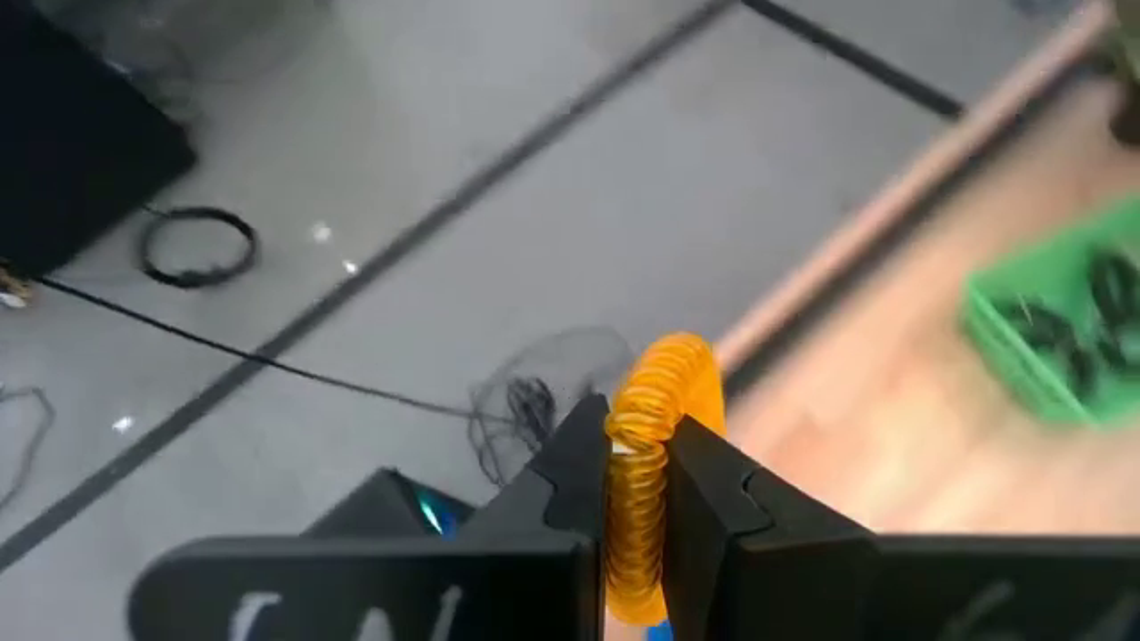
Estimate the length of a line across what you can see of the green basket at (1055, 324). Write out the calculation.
True size ≈ 12.1 cm
Opposite edges: (1051, 237), (1051, 421)
Size in pixels = 421 - 237 = 184 px
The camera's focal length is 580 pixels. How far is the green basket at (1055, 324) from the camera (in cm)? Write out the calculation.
Depth = focal length · true size / size in pixels = 580 · 12.1 / 184 = 38.1 cm
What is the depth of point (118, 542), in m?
1.386
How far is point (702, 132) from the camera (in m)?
1.620
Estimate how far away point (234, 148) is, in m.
1.921
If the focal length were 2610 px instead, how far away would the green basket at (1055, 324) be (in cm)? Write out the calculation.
Depth = focal length · true size / size in pixels = 2610 · 12.1 / 184 = 171.6 cm
